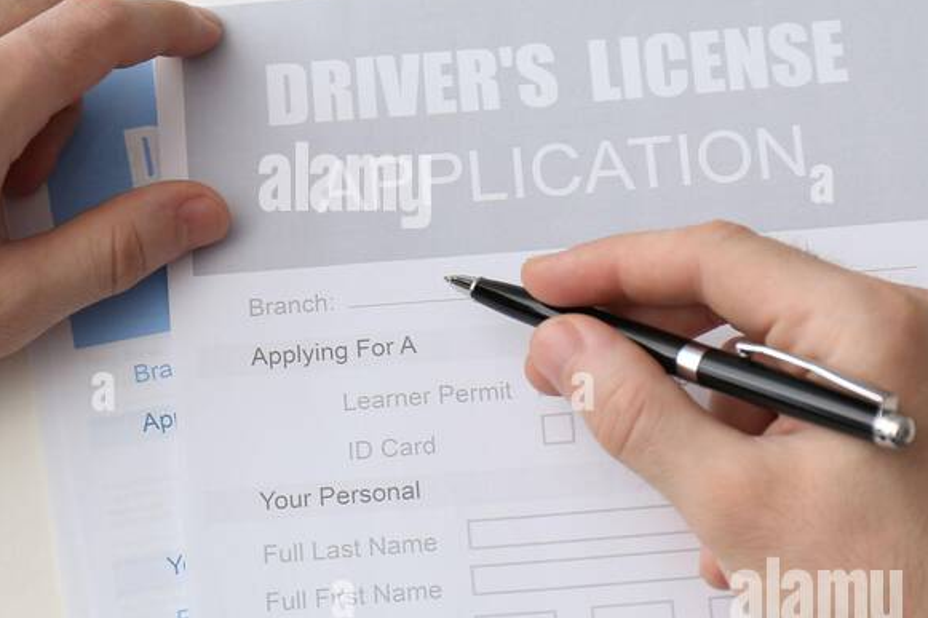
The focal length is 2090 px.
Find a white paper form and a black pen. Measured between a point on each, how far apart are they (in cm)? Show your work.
White paper form: pixel (484, 497), depth ~ 53.9 cm
Black pen: pixel (730, 368), depth ~ 50.2 cm
Offset across the image ~ 6.7 cm
Depth offset = 53.9 - 50.2 = 3.7 cm
Total distance = sqrt(offset across the image**2 + depth offset**2) = sqrt(6.7**2 + 3.7**2) = 7.7 cm
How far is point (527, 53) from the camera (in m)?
0.568
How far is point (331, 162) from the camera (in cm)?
56.3
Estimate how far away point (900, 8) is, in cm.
56.7
